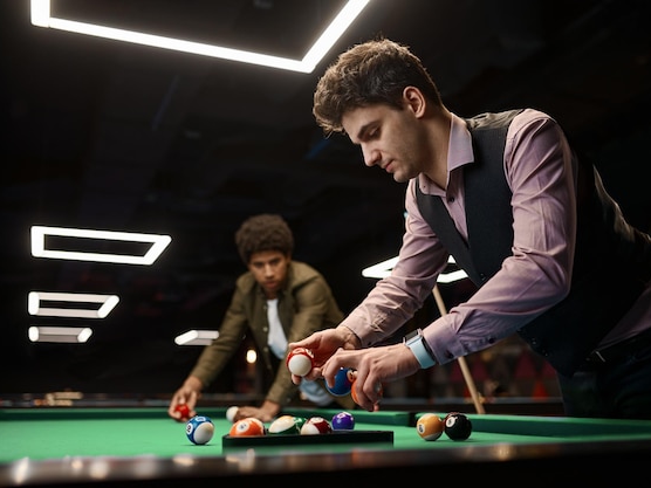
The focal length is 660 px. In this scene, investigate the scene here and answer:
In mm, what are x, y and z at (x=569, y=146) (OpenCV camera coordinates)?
(580, -231, 1568)

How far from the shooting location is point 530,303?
1383 millimetres

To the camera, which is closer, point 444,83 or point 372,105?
point 372,105

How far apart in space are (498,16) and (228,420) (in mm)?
2990

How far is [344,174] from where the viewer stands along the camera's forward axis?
6904 millimetres

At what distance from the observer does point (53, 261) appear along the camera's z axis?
1071 cm

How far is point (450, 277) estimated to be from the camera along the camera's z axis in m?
6.58

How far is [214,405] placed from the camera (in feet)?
22.2

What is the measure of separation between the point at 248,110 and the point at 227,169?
1.13 m

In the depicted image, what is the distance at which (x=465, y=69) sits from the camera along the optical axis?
15.7 feet

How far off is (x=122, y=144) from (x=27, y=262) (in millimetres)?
6523

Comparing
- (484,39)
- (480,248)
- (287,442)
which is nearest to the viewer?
(287,442)

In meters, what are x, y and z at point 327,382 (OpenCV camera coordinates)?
(0.00, 0.32, 1.54)

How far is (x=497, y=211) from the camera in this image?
1.64 meters

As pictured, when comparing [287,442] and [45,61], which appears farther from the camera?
[45,61]

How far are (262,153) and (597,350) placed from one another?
5231 millimetres

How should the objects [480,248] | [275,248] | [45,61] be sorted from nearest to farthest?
1. [480,248]
2. [275,248]
3. [45,61]

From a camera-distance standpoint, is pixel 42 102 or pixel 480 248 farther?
pixel 42 102

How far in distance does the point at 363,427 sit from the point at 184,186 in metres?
5.73

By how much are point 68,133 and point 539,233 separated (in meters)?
6.30

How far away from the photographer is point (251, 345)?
16287 millimetres

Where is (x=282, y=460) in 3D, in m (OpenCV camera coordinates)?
(-0.05, 0.27, 0.83)

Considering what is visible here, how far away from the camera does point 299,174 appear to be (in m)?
6.92
